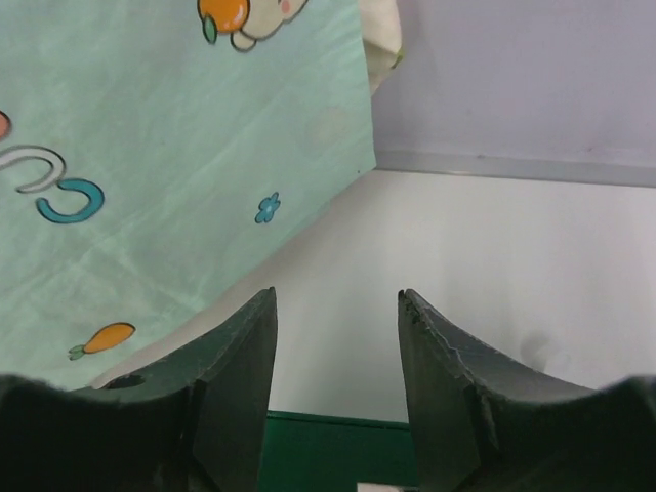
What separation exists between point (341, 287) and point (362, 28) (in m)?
0.220

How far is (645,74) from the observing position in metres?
0.332

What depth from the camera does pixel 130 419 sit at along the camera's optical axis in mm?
47

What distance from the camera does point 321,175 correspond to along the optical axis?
331 millimetres

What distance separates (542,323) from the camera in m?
0.371

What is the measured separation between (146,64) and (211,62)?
0.102ft

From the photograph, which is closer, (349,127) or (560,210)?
(349,127)

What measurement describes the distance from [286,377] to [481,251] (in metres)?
0.207

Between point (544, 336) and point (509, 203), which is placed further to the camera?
point (509, 203)

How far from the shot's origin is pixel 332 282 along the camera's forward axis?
1.330ft

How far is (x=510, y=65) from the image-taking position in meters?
0.343

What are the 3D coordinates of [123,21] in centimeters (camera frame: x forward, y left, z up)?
(16.2, 7.4, 8.2)

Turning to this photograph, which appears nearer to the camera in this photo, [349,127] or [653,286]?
[349,127]

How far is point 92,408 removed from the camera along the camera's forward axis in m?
0.043

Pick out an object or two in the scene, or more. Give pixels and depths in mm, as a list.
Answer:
- hanging mint cloth [115,153]: 198 mm

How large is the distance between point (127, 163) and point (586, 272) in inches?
14.75

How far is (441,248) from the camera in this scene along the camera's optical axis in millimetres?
409

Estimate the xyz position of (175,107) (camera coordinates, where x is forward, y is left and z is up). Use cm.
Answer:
(20.3, 6.9, 6.3)
